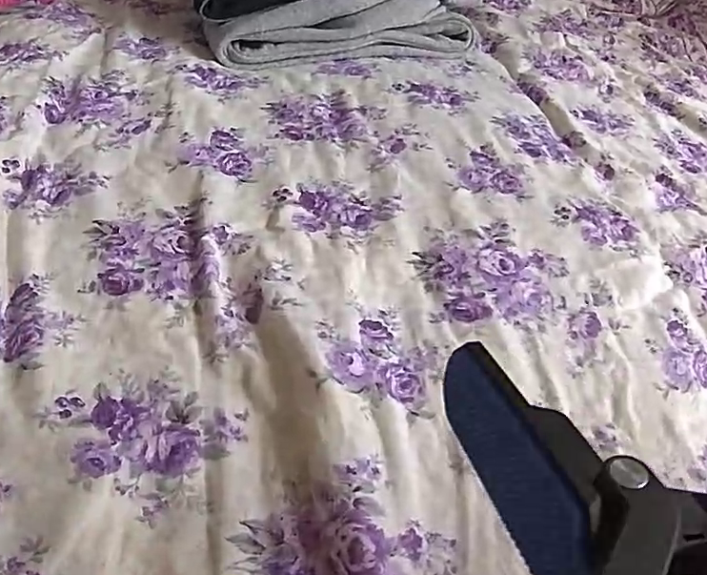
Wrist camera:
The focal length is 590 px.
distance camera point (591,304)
275 mm.
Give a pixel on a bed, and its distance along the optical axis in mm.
(208,172), 308 mm
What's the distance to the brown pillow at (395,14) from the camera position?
I can't find the brown pillow in this picture.
